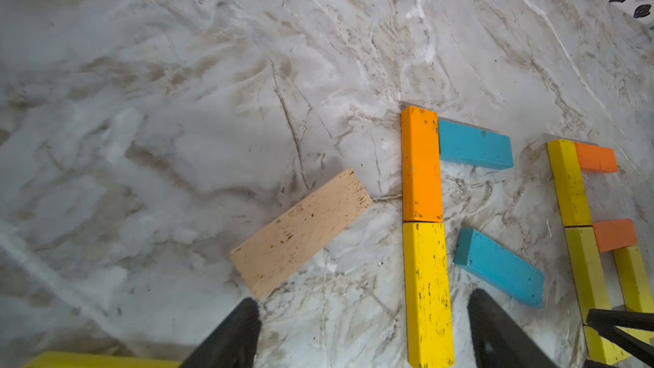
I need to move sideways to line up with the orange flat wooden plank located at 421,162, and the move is 5 centimeters to the right.
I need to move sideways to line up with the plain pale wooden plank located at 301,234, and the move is 3 centimeters to the left.
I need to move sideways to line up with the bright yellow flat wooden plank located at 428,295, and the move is 5 centimeters to the right.
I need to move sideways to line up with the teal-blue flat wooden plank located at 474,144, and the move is 11 centimeters to the right.
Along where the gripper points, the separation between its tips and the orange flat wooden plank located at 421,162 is 12 centimeters.
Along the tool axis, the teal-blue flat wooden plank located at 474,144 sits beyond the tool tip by 15 centimeters.
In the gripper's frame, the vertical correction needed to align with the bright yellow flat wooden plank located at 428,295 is 7 centimeters down.
